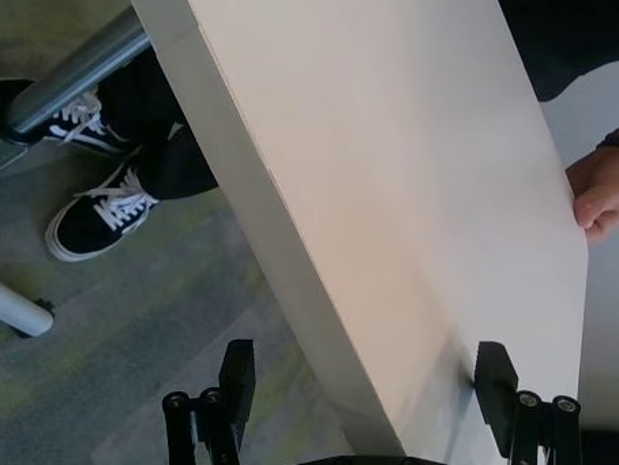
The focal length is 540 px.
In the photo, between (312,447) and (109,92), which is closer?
(109,92)

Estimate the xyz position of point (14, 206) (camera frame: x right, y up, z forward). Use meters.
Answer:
(-0.442, 0.039, 0.817)

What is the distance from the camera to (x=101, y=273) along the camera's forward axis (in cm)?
90.5

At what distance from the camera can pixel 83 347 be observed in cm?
85.6

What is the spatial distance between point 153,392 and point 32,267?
0.953 feet

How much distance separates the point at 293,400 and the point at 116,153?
652 mm

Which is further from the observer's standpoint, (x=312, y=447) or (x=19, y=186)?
(x=312, y=447)

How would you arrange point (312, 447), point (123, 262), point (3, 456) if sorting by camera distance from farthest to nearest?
point (312, 447), point (123, 262), point (3, 456)

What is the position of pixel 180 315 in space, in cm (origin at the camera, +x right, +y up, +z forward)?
(-23.9, -15.4, 101.8)

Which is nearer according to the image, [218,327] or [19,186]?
[19,186]

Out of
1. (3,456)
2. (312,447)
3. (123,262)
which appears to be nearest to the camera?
(3,456)

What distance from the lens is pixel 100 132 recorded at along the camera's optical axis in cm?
91.0

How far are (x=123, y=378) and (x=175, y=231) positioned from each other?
11.36 inches

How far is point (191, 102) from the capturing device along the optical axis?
4.80 inches

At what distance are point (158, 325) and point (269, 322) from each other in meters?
0.30

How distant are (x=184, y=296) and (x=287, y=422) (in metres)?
0.38

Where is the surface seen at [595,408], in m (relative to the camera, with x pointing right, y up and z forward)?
(0.811, -0.499, 1.501)

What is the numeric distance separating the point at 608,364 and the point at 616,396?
3.93 inches

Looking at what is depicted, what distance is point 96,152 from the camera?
37.50 inches

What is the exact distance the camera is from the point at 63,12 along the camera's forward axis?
3.162ft

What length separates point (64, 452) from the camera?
2.632ft

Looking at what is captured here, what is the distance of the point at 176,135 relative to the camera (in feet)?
3.04

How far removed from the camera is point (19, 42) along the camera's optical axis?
0.89 m
